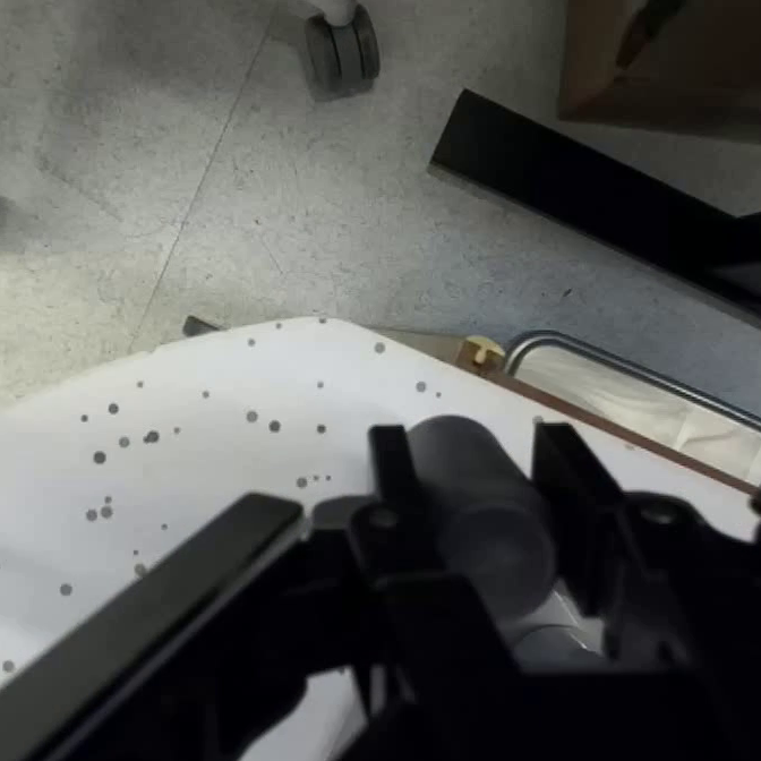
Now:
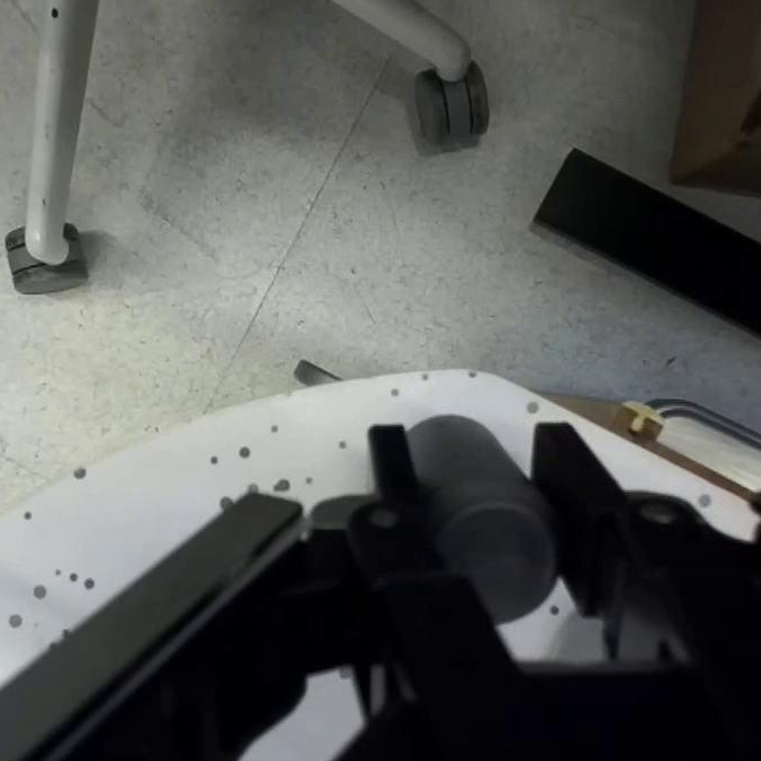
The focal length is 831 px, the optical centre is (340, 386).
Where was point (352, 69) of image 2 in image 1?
[241, 17]
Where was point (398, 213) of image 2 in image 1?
[297, 162]
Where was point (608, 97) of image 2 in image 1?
[496, 36]
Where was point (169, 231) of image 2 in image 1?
[68, 192]
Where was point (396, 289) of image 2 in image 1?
[301, 238]
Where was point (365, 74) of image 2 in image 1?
[254, 21]
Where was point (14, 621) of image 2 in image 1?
out of view
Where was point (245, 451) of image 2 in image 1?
[113, 407]
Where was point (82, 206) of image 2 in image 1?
out of view
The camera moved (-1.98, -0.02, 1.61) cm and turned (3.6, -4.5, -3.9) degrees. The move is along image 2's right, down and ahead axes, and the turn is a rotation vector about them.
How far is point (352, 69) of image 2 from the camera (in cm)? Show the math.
In image 1: (241, 17)
Lens distortion: small
Without the rotation = (241, 17) rotated by (-3.6, 4.5, 3.9) degrees = (331, 76)
Parallax in x = 331 - 352 = -21 px
Pixels from centre = 331 - 340 = -9 px
Depth = (focal length * move right - pixels from centre * move ahead) / parallax = (831 * (-1.98) - (-9) * 1.61) / (-21) = (-1645.38 - (-14.49)) / (-21) = -1630.89 / (-21) = 77.7 cm
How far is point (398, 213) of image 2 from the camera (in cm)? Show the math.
In image 1: (297, 162)
Lens distortion: small
Without the rotation = (297, 162) rotated by (-3.6, 4.5, 3.9) degrees = (376, 217)
Parallax in x = 376 - 398 = -22 px
Pixels from centre = 376 - 340 = 36 px
Depth = (focal length * move right - pixels from centre * move ahead) / parallax = (831 * (-1.98) - 36 * 1.61) / (-22) = (-1645.38 - 57.96) / (-22) = -1703.34 / (-22) = 77.4 cm
